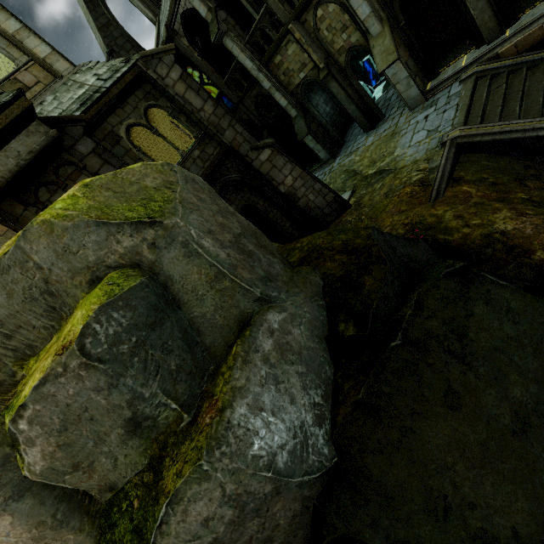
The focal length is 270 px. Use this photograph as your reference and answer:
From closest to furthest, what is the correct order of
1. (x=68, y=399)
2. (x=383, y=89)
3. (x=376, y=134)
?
(x=68, y=399) < (x=376, y=134) < (x=383, y=89)

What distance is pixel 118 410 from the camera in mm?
2496

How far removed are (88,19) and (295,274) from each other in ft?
76.2

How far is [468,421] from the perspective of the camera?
9.48ft

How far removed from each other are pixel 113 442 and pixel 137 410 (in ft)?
1.31

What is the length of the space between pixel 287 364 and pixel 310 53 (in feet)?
52.6

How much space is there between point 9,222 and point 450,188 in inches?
439

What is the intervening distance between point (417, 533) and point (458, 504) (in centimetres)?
49

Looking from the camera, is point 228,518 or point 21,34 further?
point 21,34

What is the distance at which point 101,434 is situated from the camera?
2.53 meters

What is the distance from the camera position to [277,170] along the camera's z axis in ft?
35.2

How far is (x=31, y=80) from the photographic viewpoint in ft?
27.5

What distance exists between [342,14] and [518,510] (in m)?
16.6

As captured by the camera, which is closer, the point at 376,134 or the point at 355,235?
the point at 355,235

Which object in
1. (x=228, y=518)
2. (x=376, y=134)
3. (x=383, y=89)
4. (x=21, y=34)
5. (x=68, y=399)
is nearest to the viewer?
(x=228, y=518)

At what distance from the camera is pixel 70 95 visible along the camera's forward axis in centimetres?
830

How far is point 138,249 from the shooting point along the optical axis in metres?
3.11

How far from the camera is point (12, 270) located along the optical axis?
115 inches

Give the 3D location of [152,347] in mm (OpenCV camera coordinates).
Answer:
(-1202, 757, 2738)

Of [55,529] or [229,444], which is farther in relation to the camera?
[55,529]

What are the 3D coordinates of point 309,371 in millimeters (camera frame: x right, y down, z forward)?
(441, 1153, 3168)

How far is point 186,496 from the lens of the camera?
2.14 meters

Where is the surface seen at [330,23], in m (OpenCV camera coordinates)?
(2.67, -11.38, 12.45)
